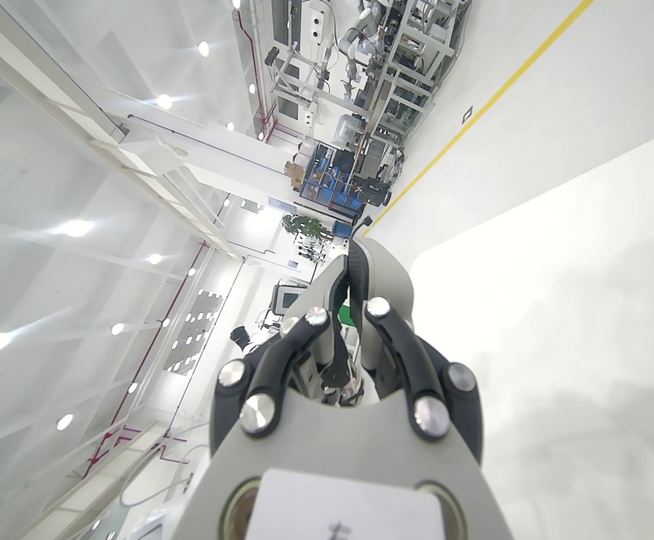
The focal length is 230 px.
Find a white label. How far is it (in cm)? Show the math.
Pixel: (296, 505)
Opposite edges: (255, 504), (439, 504)
Span in the image = 439 - 255 = 184 px
True span ≈ 3.7 cm
Depth = focal length · true span / span in the image = 230 · 3.7 / 184 = 4.6 cm
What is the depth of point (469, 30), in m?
2.800
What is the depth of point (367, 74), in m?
3.621
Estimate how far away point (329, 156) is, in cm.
507.2
